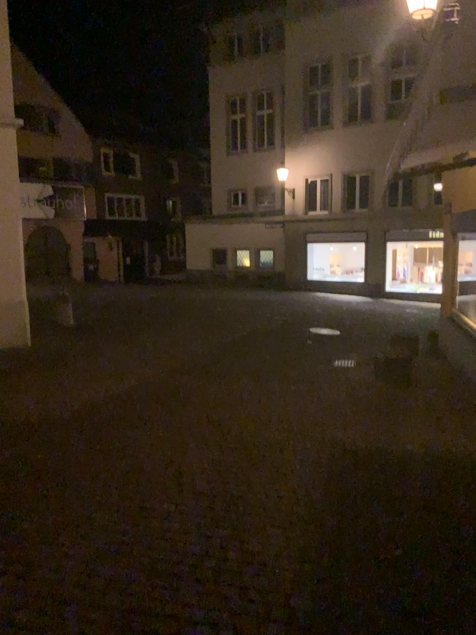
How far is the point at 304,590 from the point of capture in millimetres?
2572

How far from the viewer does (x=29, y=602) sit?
2342 millimetres

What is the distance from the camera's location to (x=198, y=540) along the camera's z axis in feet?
9.70

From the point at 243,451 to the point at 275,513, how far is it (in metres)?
1.03

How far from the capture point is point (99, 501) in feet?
11.0

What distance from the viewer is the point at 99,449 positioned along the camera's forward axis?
14.0 feet

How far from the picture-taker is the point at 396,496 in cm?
368

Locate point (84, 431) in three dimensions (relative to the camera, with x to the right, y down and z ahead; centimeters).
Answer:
(-134, 106, 464)

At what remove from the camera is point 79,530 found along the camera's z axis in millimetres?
2967

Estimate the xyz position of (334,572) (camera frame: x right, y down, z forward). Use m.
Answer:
(0.50, 1.35, 2.73)

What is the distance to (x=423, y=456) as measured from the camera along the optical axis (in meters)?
4.36

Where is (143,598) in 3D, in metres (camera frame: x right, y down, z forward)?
(-0.43, 1.32, 2.43)

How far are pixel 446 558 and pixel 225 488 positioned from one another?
4.81 ft

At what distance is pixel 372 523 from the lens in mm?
3287
